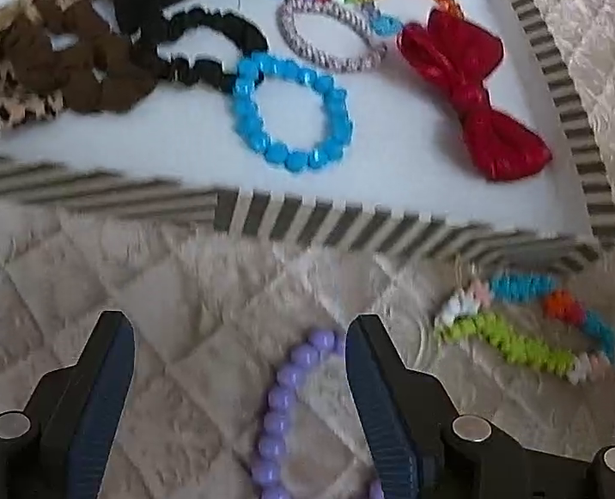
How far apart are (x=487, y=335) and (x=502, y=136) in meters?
0.096

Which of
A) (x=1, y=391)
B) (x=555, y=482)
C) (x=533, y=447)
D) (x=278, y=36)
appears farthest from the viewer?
(x=278, y=36)

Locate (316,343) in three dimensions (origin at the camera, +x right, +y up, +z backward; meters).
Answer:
(0.003, -0.032, -0.179)

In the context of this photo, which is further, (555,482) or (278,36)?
(278,36)

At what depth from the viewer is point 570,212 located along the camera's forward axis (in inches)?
9.11

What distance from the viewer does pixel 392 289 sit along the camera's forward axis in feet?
0.663

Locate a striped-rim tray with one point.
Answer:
[71, 185]

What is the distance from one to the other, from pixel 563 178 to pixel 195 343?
0.189 meters

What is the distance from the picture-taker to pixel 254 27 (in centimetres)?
23.6

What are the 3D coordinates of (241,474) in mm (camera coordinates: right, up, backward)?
(-19, -72, -157)

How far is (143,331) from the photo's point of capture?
6.76 inches

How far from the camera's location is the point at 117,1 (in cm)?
21.3

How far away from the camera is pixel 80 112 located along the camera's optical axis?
0.201 meters

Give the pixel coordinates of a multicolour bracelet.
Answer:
[527, 331]

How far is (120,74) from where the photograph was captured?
0.658 feet

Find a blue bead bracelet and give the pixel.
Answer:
(288, 111)

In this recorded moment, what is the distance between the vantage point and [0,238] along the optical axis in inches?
6.80

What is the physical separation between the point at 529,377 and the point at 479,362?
0.024 meters

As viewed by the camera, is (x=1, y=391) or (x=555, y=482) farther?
(x=1, y=391)

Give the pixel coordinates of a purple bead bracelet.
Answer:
(308, 443)

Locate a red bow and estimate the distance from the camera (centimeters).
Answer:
(471, 94), 23.6 centimeters

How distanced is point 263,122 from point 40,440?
17.3 cm
